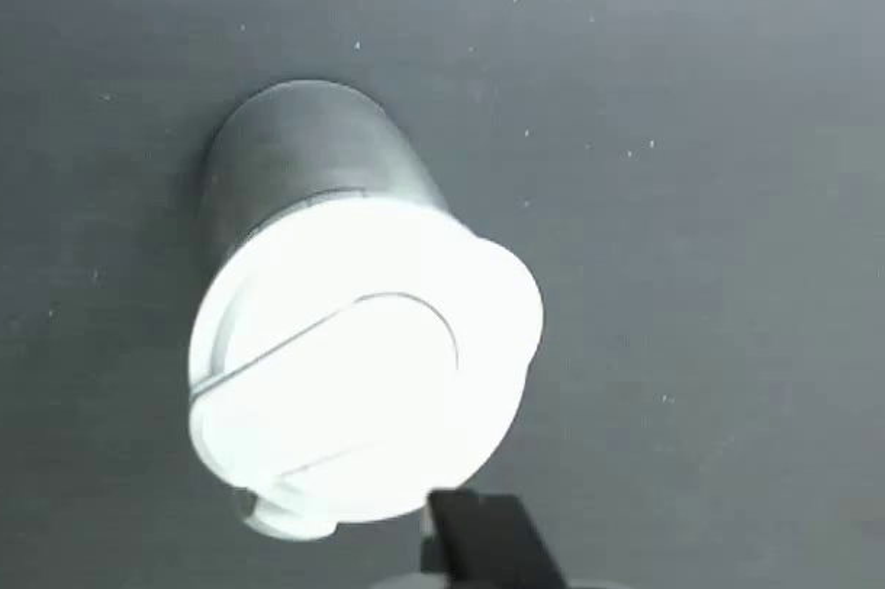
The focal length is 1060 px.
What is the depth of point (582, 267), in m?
0.513
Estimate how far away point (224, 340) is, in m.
0.266
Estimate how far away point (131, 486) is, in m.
0.552
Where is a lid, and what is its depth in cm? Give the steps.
Location: (353, 380)
Opposite edges: (198, 321), (510, 422)
Size in pixels = sqrt((510 - 198)^2 + (422 - 321)^2) = 328 px
Physical size ≈ 8.6 cm
Distance from the camera = focal length * physical size / size in pixels = 1060 * 8.6 / 328 = 27.8 cm
